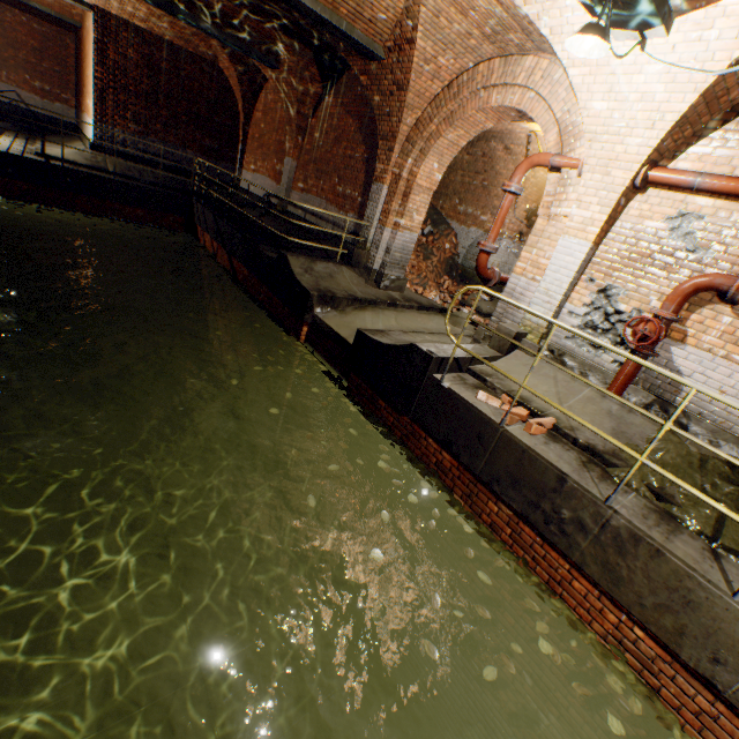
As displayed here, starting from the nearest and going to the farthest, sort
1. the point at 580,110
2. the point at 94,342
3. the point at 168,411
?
the point at 580,110 → the point at 168,411 → the point at 94,342

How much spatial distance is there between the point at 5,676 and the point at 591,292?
9939mm

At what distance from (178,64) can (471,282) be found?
12716mm

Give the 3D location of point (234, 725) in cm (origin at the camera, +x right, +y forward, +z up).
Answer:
(-187, 513, -495)

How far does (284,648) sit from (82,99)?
21485 millimetres

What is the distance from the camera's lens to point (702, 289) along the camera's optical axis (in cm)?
449

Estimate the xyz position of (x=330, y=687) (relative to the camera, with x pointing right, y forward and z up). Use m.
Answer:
(-0.59, 5.61, -4.83)

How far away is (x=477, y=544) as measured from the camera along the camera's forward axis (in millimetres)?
4594

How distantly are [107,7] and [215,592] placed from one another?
16.4m

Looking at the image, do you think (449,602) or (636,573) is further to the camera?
(449,602)

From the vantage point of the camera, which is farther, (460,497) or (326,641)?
(326,641)

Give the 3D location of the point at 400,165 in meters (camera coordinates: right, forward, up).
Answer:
(0.69, 8.34, 4.60)

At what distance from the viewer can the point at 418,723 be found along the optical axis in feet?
17.0

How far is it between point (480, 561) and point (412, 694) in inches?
103

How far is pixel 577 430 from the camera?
460cm

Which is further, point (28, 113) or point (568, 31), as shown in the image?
point (28, 113)

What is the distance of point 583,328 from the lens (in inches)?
223

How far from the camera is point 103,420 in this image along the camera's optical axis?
9.66 meters

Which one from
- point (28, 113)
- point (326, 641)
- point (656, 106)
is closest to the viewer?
point (656, 106)

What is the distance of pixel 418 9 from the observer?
579cm

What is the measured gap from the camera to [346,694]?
555cm

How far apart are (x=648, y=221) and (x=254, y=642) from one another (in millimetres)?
8649

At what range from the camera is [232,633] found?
6.09 m
